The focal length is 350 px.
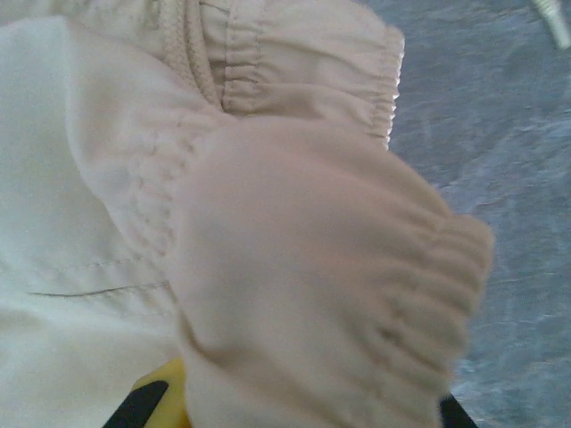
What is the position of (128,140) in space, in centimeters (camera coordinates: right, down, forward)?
(-5.5, -2.4, 11.9)

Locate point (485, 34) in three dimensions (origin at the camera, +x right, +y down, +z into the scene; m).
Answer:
(0.076, -0.068, 0.133)

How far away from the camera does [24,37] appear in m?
0.122

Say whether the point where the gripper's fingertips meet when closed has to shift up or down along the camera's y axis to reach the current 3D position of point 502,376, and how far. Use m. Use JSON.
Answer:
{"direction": "down", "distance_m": 0.068}

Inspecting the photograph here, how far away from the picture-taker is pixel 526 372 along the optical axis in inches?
8.45

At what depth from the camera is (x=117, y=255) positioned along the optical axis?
141 millimetres

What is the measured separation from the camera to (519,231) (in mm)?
171

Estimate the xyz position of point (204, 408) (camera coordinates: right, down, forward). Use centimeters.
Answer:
(-1.4, 3.3, 5.8)

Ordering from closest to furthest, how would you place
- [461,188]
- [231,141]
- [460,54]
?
[231,141], [460,54], [461,188]

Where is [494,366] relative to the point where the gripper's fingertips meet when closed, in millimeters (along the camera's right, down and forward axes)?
(125, 59, 117)

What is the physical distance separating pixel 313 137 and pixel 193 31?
0.063m

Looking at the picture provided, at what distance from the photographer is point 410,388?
0.200 ft

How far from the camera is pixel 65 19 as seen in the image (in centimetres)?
12.2

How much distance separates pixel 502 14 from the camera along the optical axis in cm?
13.0

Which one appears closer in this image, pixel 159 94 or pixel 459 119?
pixel 159 94

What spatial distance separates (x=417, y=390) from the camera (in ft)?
0.198

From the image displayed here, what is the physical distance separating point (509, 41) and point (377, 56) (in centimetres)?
5.2

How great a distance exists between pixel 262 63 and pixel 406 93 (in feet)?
0.191

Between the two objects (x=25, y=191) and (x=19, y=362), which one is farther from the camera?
(x=19, y=362)

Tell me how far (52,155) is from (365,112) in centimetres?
12.5

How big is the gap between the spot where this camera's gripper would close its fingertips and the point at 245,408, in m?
0.038

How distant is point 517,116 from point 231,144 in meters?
0.124

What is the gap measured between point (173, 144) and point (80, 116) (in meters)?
0.038

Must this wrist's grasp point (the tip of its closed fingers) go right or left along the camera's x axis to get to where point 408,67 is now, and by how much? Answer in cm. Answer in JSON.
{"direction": "right", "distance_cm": 4.6}

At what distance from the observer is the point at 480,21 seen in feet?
0.429

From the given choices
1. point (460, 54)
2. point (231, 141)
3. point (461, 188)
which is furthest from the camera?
point (461, 188)

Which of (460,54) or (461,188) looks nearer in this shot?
(460,54)
